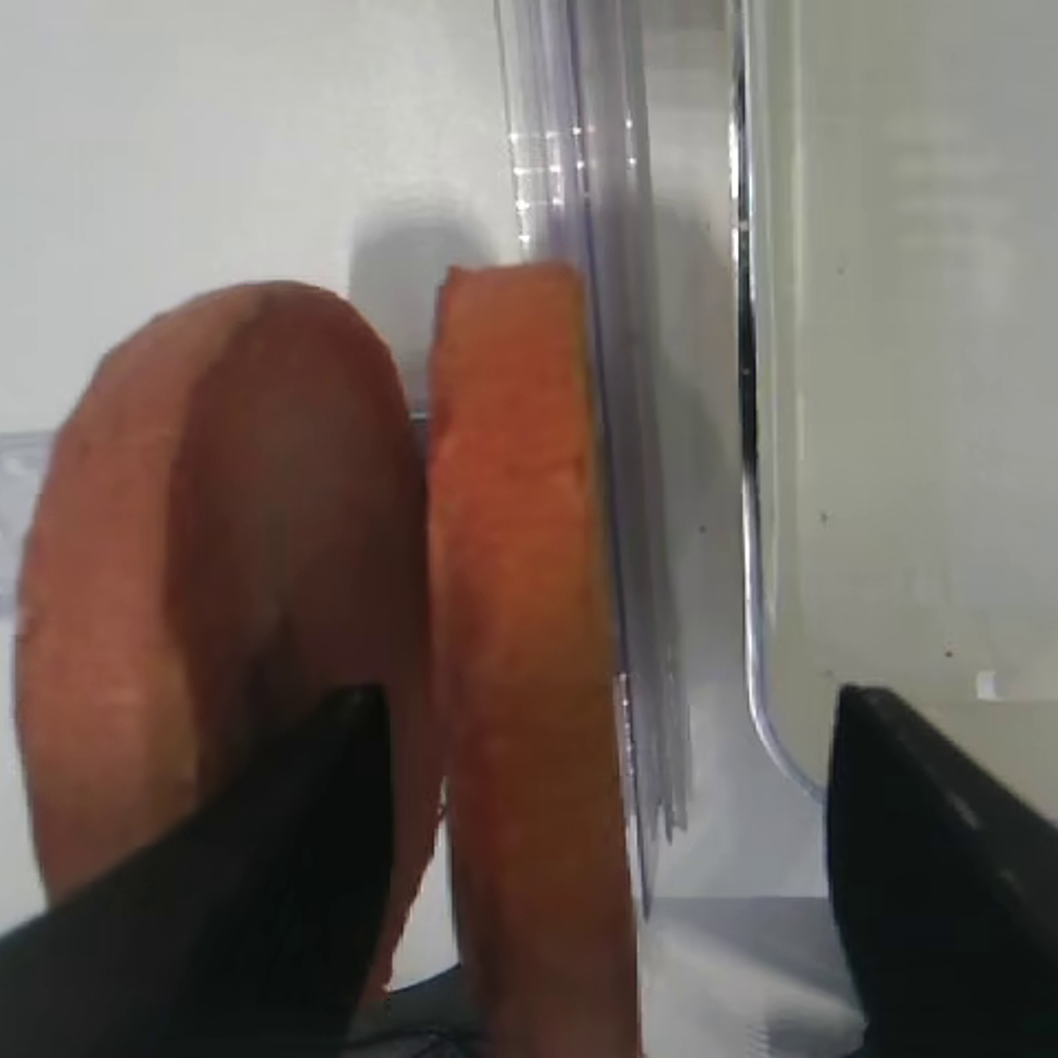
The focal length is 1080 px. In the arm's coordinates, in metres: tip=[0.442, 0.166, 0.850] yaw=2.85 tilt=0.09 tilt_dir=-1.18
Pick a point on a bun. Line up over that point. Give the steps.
Bun: pixel (525, 664)
Spot straight below the gripper: (613, 729)
Gap right in the picture ≈ -0.007 m
Gap up in the picture ≈ 0.019 m
Picture right, in the arm's axes = (cos(yaw), sin(yaw)) = (cos(2.85), sin(2.85)) = (-0.958, 0.287)
Picture up, in the arm's axes = (-sin(yaw), cos(yaw)) = (-0.287, -0.958)
Move = gap right * picture right + gap up * picture up = -0.007 * (-0.958, 0.287) + 0.019 * (-0.287, -0.958) = (0.001, -0.020) m
Target = tip + move = (0.442, 0.166) + (0.001, -0.020) = (0.443, 0.146) m
Length of the move = sqrt(0.001^2 + (-0.020)^2) = 0.02002 m
Already lined up (within 0.02 m)? 0.02002 >= 0.02, so no
